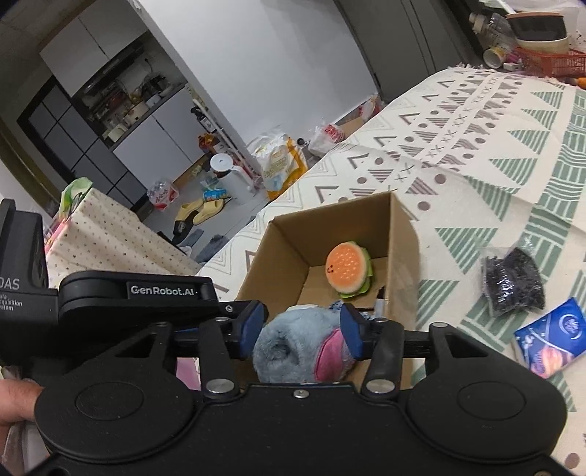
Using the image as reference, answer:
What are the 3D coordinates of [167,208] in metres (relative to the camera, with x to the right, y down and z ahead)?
(-1.151, -0.281, 2.144)

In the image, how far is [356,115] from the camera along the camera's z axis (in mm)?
1449

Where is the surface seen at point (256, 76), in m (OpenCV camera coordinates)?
(-0.219, -0.803, 1.153)

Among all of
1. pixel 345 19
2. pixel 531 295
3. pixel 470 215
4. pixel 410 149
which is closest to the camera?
pixel 531 295

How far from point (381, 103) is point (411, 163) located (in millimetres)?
1417

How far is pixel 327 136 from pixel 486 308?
1.262 metres

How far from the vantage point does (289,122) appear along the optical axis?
1338mm

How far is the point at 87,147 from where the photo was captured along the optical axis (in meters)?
2.035

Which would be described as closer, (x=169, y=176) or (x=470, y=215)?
(x=470, y=215)

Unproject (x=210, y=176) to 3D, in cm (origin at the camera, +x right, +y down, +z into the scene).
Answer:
(-58.6, -41.9, 167.6)

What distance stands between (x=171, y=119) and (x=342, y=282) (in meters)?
2.358

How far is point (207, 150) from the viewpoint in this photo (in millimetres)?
2120

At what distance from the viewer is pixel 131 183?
8.059 feet

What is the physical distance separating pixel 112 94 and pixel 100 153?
2.051 feet

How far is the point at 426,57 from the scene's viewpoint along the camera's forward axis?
1.006m

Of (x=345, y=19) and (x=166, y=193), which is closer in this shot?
(x=345, y=19)

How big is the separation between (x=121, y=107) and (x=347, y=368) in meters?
2.916

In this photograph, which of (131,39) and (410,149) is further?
(131,39)

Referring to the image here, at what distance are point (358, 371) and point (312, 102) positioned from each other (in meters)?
1.413

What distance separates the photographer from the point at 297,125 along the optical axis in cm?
136.6

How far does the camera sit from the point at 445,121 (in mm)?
410

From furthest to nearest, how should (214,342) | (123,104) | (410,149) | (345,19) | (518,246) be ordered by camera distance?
1. (123,104)
2. (345,19)
3. (410,149)
4. (518,246)
5. (214,342)

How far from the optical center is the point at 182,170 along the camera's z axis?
227.6 cm
